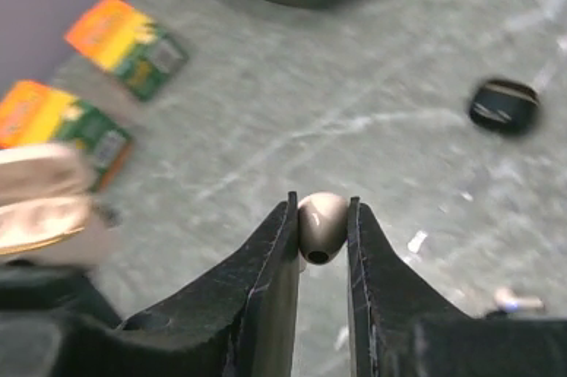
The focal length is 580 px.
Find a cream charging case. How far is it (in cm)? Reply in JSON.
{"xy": [43, 221], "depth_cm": 21.4}
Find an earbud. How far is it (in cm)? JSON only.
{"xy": [322, 211], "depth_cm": 14.6}
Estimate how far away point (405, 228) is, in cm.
45.2
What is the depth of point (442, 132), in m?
0.484
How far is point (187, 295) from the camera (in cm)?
8.8
